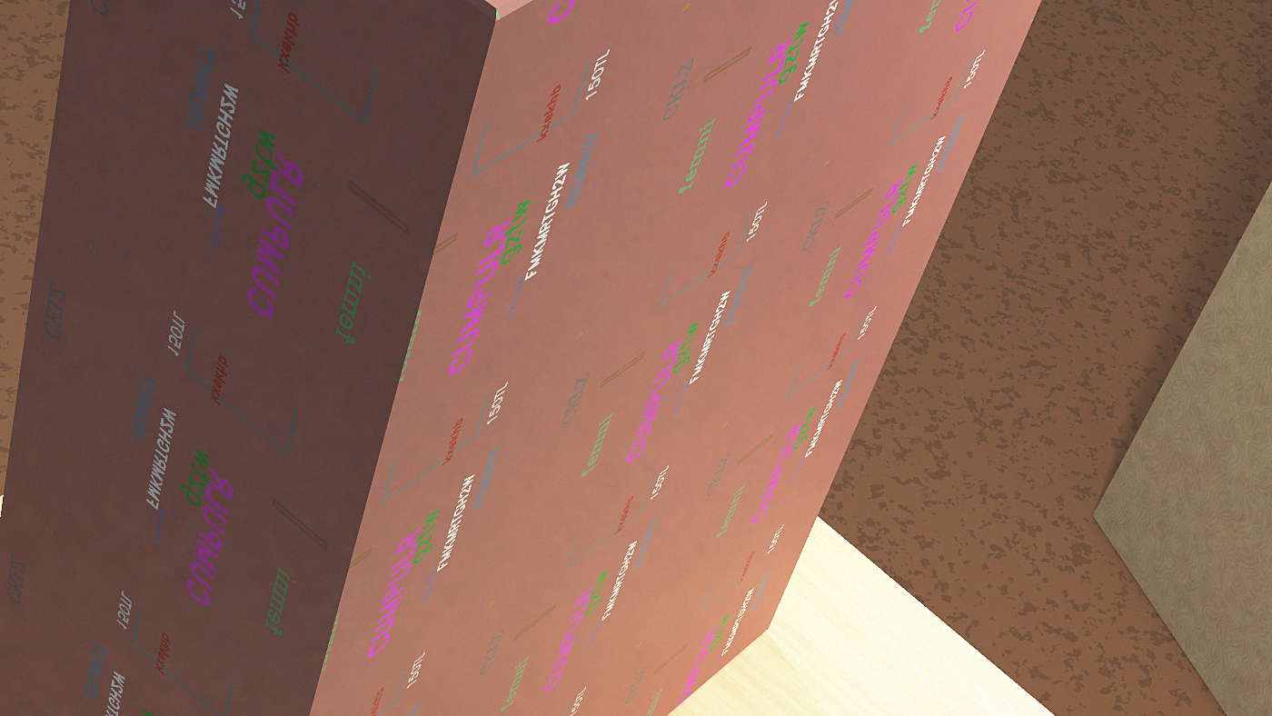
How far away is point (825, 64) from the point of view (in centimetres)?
40.2

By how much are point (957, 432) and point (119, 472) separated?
235.1 centimetres

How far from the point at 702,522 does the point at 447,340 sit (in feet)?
0.469

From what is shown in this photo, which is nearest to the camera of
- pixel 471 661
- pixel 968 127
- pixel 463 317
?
pixel 463 317

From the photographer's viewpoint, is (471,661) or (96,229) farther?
(471,661)

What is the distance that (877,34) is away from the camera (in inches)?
16.19

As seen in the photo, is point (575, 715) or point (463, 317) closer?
point (463, 317)

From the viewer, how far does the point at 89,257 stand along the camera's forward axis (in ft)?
1.253

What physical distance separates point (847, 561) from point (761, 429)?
0.368 ft

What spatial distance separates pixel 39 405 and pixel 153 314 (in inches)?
1.43

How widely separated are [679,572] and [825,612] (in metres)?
0.088

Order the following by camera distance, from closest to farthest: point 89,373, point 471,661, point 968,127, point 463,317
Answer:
point 463,317 → point 89,373 → point 471,661 → point 968,127

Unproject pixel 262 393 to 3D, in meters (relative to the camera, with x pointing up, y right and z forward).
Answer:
(-0.005, -0.047, 0.371)

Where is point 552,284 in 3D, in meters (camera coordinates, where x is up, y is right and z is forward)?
(0.009, -0.011, 0.372)

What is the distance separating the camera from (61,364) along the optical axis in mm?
398

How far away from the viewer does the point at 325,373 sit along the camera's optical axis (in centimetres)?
36.1

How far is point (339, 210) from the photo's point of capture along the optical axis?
0.344 m

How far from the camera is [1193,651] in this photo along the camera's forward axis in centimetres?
258.1

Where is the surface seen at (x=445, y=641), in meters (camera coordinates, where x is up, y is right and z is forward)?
(-0.041, -0.028, 0.424)

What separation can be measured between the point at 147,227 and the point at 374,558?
52 millimetres

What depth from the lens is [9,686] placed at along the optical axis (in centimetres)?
44.9

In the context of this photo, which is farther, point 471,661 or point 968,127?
point 968,127

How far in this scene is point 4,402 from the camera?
2470 millimetres
